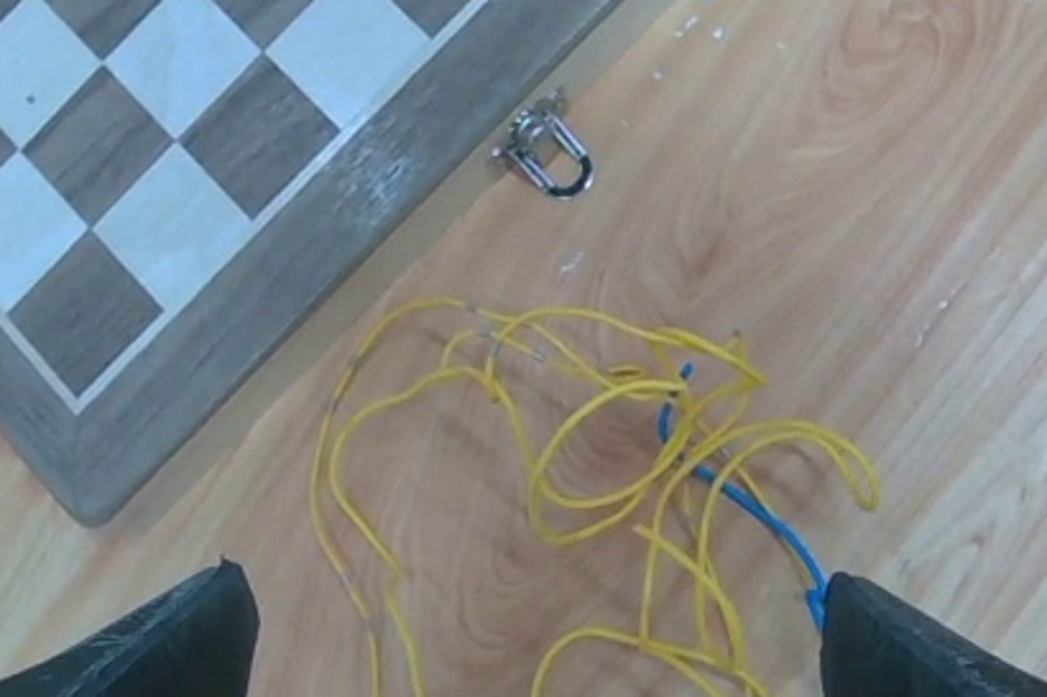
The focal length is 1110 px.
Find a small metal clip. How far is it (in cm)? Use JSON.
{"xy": [540, 126], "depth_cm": 26.9}
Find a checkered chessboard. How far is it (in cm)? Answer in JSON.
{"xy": [88, 29], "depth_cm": 27.9}
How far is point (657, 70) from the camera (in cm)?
27.9
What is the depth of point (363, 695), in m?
0.277
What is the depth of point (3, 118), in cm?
28.0
